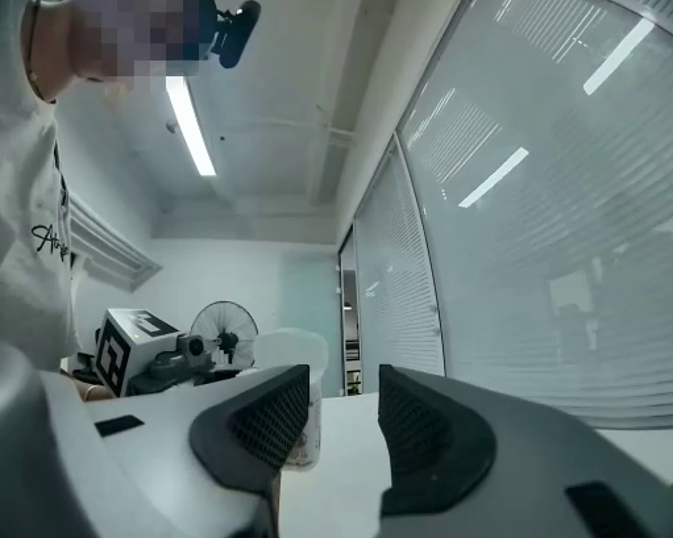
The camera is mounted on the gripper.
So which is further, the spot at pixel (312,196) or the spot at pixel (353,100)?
spot at pixel (312,196)

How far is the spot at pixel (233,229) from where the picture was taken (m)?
2.91

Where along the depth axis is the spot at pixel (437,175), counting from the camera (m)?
0.79

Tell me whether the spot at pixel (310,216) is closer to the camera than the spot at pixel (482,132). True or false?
false

